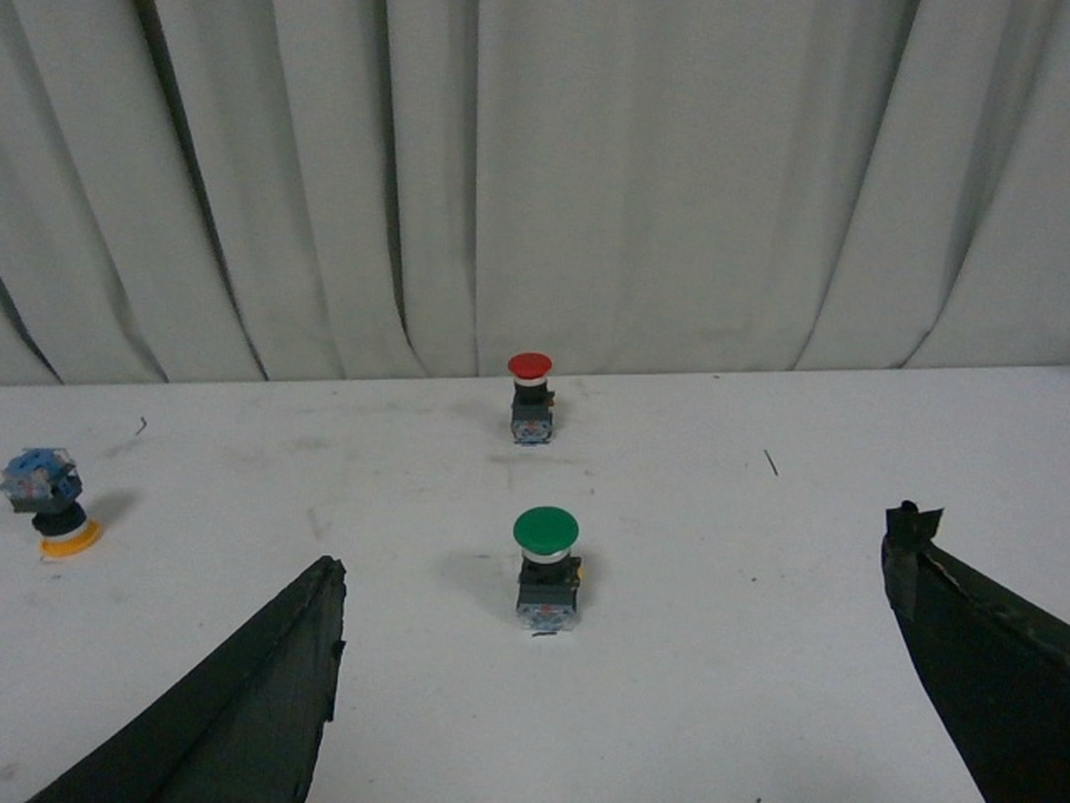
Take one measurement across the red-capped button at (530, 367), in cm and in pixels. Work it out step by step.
Real size: about 3.6 cm
Endpoints: (509, 367), (550, 367)
Apparent size = 550 - 509 = 41 px
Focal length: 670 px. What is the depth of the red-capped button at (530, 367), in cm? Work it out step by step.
Depth = focal length * real size / apparent size = 670 * 3.6 / 41 = 58.8 cm
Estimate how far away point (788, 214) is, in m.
0.597
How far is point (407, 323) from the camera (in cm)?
66.6
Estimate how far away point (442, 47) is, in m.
0.513
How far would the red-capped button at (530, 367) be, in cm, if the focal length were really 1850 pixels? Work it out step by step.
Depth = focal length * real size / apparent size = 1850 * 3.6 / 41 = 162.4 cm
